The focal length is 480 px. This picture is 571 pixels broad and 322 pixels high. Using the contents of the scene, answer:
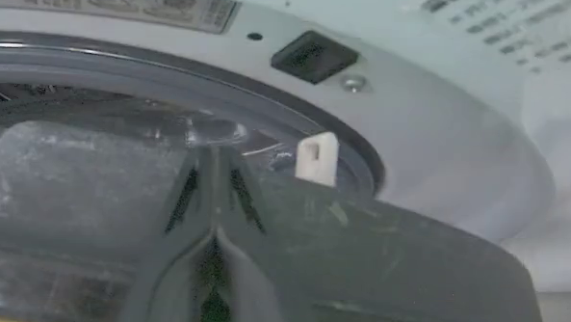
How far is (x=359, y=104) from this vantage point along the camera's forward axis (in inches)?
7.54

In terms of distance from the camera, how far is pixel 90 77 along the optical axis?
0.560 feet

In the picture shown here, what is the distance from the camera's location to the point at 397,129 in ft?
0.689

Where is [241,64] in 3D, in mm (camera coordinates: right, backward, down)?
(-16, -164, -34)

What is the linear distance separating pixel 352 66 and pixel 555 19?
66 millimetres

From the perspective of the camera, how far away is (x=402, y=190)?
0.863 feet

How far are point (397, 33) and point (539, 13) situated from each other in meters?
0.028

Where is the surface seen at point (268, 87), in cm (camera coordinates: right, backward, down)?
(-0.7, -18.1, -2.8)

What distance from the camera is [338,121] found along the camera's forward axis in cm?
20.7

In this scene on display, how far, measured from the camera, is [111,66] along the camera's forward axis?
0.167 m

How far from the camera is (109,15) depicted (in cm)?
13.7

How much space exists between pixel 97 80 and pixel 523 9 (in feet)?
0.455

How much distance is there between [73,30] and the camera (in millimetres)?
146
